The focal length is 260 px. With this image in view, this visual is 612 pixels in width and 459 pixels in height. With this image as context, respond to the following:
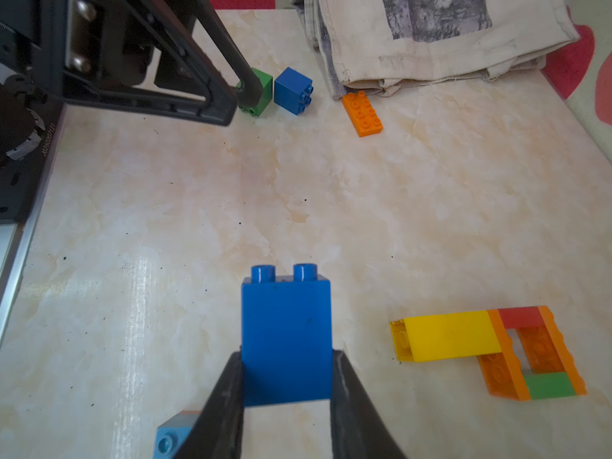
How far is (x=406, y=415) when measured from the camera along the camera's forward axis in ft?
0.760

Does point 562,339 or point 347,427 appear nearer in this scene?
point 347,427

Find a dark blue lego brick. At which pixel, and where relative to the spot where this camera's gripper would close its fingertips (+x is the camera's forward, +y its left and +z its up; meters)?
[285, 337], offset (-0.005, 0.000, 0.013)

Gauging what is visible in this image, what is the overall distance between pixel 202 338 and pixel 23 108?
0.305 m

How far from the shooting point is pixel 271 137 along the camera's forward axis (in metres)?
0.324

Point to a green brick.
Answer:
(267, 90)

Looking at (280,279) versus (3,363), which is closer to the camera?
(280,279)

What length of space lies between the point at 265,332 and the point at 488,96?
0.483 meters

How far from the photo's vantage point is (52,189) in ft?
0.838

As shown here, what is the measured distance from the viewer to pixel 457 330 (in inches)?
9.19

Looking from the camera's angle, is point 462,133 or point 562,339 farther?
point 462,133

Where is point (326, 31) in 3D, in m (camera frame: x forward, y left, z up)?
(0.360, -0.028, 0.262)

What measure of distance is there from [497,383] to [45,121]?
53.2 cm

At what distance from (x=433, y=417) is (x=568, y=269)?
226 mm

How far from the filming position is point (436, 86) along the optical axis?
402mm

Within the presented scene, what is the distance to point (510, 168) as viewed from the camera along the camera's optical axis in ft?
1.181

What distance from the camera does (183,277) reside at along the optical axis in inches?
9.60

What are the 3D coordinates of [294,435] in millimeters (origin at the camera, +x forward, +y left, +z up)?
(212, 11, -156)

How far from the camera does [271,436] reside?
20.9cm
